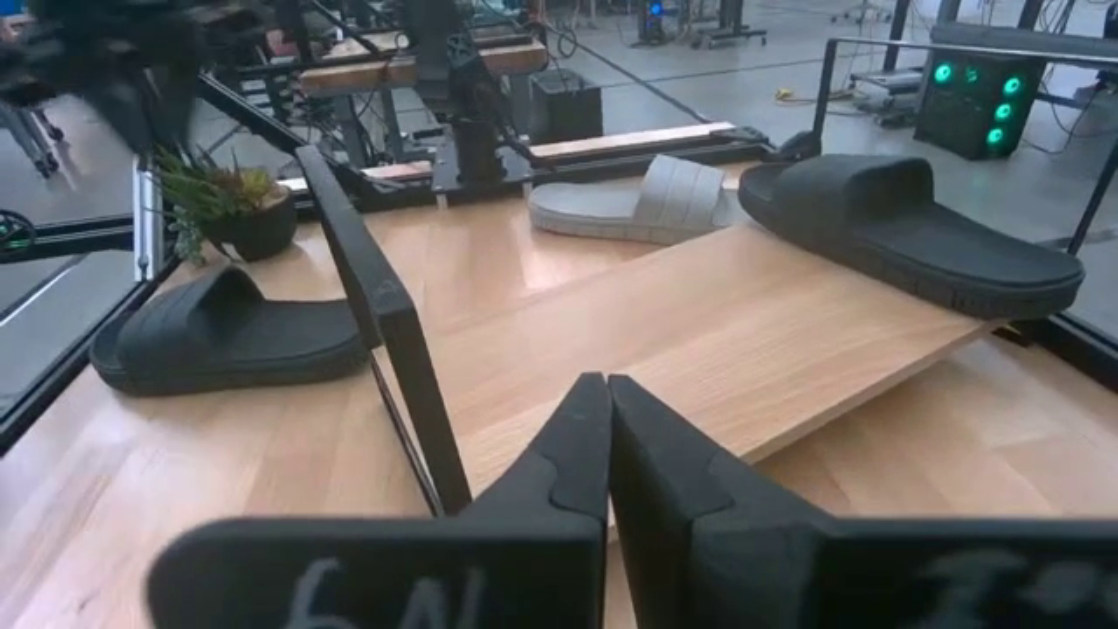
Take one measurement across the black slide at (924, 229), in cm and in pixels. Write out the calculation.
Real size ≈ 23.1 cm
Opposite edges: (769, 164), (1075, 293)
Apparent size = sqrt((1075 - 769)^2 + (293 - 164)^2) = 332 px
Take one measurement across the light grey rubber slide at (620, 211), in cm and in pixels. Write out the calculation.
Real size ≈ 18.1 cm
Opposite edges: (546, 230), (722, 185)
Apparent size = sqrt((722 - 546)^2 + (230 - 185)^2) = 182 px
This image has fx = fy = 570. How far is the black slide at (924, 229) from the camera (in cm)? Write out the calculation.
Depth = focal length * real size / apparent size = 570 * 23.1 / 332 = 39.7 cm
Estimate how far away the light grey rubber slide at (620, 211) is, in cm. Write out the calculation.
Depth = focal length * real size / apparent size = 570 * 18.1 / 182 = 56.7 cm
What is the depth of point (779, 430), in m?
0.28
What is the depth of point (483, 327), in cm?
38.2
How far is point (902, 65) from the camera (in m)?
3.72
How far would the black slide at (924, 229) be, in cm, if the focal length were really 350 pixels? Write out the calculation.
Depth = focal length * real size / apparent size = 350 * 23.1 / 332 = 24.4 cm
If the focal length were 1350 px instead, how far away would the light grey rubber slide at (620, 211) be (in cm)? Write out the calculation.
Depth = focal length * real size / apparent size = 1350 * 18.1 / 182 = 134.3 cm
